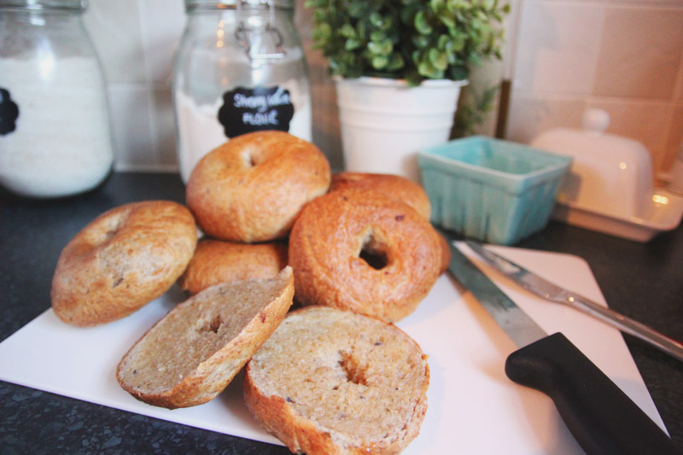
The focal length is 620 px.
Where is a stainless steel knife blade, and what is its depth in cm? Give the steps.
Location: (495, 301)
Endpoints: (451, 245), (534, 341)
Size in pixels = sqrt((534 - 451)^2 + (341 - 245)^2) = 127 px
Actual size: about 8.4 cm
Distance = focal length * actual size / size in pixels = 620 * 8.4 / 127 = 41.0 cm
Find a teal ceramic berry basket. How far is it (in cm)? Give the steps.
Location: (491, 187)
Endpoints: (423, 180), (556, 194)
Size in pixels = sqrt((556 - 423)^2 + (194 - 180)^2) = 134 px
Actual size: about 11.3 cm
Distance = focal length * actual size / size in pixels = 620 * 11.3 / 134 = 52.3 cm
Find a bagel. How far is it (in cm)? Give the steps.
Location: (205, 342)
Endpoints: (128, 392), (292, 281)
Size in pixels = sqrt((292 - 128)^2 + (392 - 281)^2) = 198 px
Actual size: about 10.7 cm
Distance = focal length * actual size / size in pixels = 620 * 10.7 / 198 = 33.5 cm
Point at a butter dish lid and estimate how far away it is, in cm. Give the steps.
Location: (602, 167)
Endpoints: (555, 128), (650, 210)
Size in pixels = sqrt((650 - 555)^2 + (210 - 128)^2) = 125 px
Actual size: about 10.8 cm
Distance = focal length * actual size / size in pixels = 620 * 10.8 / 125 = 53.6 cm
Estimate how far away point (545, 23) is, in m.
0.587
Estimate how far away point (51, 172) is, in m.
0.548
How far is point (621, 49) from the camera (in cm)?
58.1
